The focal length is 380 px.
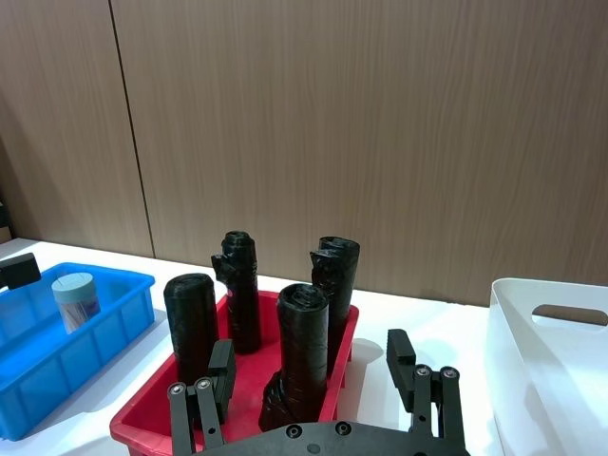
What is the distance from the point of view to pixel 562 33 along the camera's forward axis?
0.440 metres

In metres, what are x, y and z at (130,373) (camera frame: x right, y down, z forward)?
(-0.213, 0.181, 0.461)

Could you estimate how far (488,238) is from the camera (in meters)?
0.553

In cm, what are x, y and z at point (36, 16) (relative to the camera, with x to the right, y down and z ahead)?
(-46.5, -37.1, 65.0)

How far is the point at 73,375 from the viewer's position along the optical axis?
0.426 m

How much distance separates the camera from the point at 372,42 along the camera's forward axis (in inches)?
19.94

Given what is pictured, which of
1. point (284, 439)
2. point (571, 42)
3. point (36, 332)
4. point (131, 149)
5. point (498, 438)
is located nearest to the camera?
point (284, 439)

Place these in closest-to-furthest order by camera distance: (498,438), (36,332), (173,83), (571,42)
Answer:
1. (498,438)
2. (571,42)
3. (36,332)
4. (173,83)

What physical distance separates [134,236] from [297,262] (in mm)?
351

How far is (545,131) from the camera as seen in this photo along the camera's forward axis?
0.481 metres

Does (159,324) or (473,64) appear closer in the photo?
(473,64)

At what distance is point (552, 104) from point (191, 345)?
511mm

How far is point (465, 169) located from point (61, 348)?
0.551 metres

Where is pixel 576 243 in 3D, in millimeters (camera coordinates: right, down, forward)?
(383, 21, 519)

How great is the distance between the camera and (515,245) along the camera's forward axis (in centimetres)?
54.5

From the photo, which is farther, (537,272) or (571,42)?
(537,272)

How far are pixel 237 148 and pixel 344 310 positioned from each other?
338mm

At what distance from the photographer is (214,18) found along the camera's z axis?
0.561 metres

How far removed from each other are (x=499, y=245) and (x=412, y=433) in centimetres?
51.4

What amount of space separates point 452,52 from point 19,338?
70.5 centimetres

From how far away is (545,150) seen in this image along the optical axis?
0.489 m

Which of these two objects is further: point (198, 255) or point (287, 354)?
point (198, 255)

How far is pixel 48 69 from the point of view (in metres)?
0.683
